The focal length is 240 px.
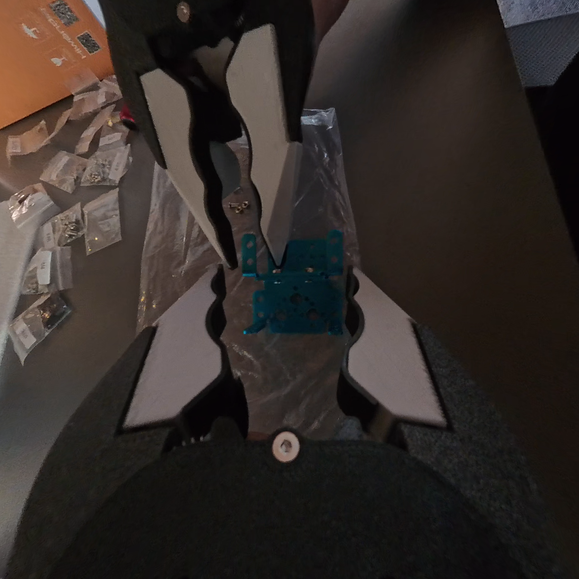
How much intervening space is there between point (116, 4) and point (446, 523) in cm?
20.0

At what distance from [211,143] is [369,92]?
0.486 ft

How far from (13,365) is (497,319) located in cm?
36.7

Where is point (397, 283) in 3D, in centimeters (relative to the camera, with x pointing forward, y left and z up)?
(15.6, -6.9, 0.4)

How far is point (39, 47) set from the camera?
0.826 ft

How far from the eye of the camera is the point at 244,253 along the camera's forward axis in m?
0.139

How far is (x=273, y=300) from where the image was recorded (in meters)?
0.153

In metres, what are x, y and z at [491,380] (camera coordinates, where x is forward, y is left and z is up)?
(0.132, -0.109, -0.049)

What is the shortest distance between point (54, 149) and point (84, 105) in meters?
0.061

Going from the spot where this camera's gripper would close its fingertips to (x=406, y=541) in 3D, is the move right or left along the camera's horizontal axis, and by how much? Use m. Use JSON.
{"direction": "right", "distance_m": 0.019}

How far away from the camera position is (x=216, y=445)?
51 millimetres

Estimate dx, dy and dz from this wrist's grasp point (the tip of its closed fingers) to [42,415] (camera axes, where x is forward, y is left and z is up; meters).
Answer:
(0.037, 0.194, -0.113)

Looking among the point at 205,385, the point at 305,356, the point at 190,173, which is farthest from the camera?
the point at 305,356

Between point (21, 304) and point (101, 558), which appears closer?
point (101, 558)

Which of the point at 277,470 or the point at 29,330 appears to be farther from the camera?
the point at 29,330

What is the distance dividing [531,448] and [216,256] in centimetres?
21.8

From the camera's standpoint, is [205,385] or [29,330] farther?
[29,330]

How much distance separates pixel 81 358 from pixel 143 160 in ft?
0.620

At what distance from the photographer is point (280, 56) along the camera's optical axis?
0.319 feet

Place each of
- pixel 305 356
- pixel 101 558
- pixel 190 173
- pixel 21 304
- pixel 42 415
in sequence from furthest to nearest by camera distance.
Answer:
pixel 21 304
pixel 42 415
pixel 305 356
pixel 190 173
pixel 101 558

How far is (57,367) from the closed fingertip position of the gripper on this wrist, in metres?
0.211

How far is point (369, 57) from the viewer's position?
0.684 ft

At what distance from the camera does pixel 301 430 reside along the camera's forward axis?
0.146m

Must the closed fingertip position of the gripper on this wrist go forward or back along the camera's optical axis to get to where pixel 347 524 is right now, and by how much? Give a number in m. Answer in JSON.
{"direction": "back", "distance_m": 0.111}

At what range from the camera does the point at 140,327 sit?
189mm

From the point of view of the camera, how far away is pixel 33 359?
0.677 ft

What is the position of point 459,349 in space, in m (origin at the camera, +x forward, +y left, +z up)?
(0.139, -0.097, -0.034)
